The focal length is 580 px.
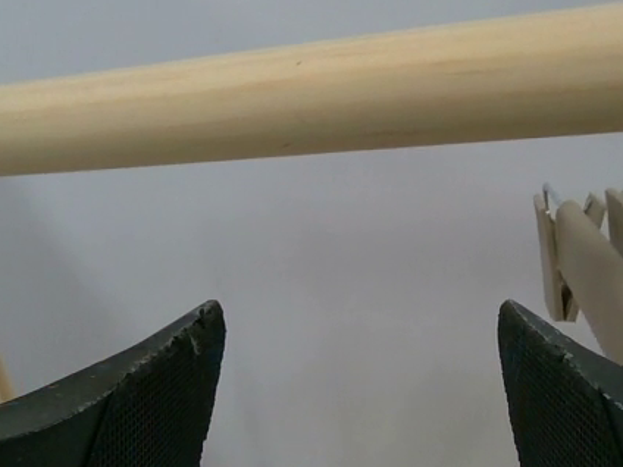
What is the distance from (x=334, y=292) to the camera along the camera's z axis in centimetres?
45.4

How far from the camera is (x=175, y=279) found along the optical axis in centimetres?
49.8

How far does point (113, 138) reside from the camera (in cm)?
16.4

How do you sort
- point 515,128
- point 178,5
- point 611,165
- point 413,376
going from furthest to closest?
point 413,376, point 178,5, point 611,165, point 515,128

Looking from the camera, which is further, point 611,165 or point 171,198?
point 171,198

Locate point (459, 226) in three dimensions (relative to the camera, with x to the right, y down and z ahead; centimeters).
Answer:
(10.6, -0.5, 40.4)

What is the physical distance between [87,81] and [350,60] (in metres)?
0.076

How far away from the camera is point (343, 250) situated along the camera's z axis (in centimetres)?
43.9

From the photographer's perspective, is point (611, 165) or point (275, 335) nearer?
point (611, 165)

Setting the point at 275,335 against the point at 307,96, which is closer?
the point at 307,96

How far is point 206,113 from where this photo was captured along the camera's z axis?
150 mm

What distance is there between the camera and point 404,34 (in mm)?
133

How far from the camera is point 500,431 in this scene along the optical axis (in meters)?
0.450

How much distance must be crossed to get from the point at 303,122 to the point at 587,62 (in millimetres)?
66

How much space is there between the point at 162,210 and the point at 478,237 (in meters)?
0.250

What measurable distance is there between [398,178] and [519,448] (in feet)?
0.966

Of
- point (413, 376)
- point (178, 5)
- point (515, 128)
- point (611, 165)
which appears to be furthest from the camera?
point (413, 376)

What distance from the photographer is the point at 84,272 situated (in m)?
0.525

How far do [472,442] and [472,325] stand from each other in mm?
111

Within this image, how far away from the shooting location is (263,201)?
44.6 centimetres

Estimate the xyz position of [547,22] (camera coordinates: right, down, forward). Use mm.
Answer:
(51, -45, 119)

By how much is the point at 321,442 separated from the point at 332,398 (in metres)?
0.051

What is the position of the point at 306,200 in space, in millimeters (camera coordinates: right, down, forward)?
(-3, -25, 435)
